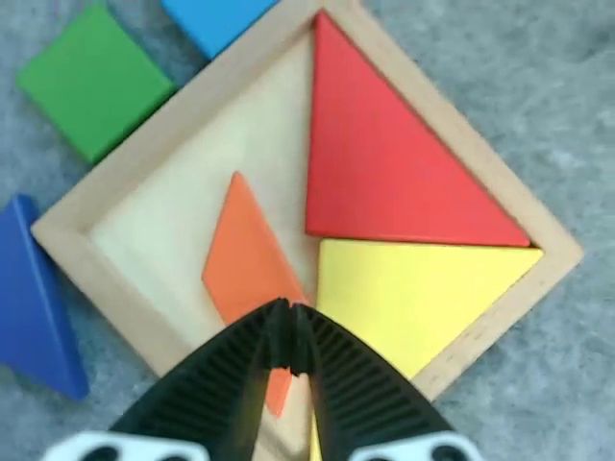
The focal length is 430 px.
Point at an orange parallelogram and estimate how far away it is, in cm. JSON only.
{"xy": [245, 254], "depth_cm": 13.6}
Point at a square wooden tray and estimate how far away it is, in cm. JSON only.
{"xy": [126, 183], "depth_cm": 13.3}
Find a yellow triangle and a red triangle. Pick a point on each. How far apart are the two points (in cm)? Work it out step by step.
Yellow triangle: at (413, 299), depth ≈ 13.2 cm
Red triangle: at (384, 173), depth ≈ 13.4 cm
Difference across the image ≈ 3.9 cm
Depth difference = 13.4 − 13.2 = 0.2 cm
Straight-line distance = √(difference across the image² + depth difference²) = √(3.9² + 0.2²) = 3.9 cm
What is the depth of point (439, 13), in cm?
14.4
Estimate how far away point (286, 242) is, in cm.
14.1
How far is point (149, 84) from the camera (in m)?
0.133
